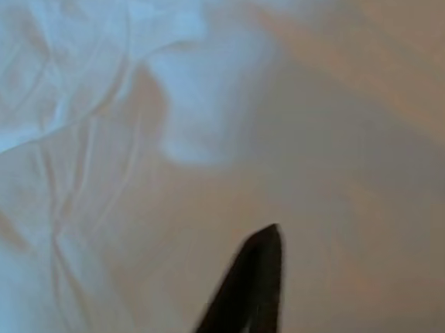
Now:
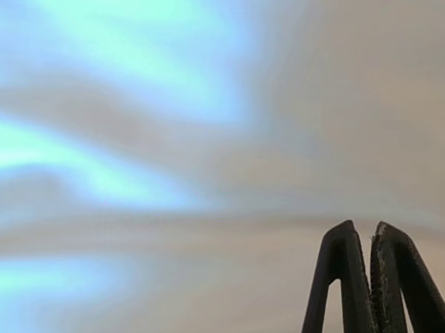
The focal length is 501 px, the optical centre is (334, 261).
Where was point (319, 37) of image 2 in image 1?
[341, 80]
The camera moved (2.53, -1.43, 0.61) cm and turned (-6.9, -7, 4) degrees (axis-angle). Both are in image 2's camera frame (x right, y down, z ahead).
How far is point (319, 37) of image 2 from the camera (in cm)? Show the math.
In image 1: (341, 80)
Lens distortion: small
Without the rotation = (341, 80) rotated by (6.9, 7, -4) degrees = (389, 4)
Disparity in x = 389 - 319 = 70 px
Pixels from centre = 389 - 334 = 55 px
Depth = (focal length * move right - pixels from centre * move ahead) / disparity = (501 * 2.53 - 55 * 0.61) / 70 = (1267.53 - 33.55) / 70 = 1233.98 / 70 = 17.6 cm
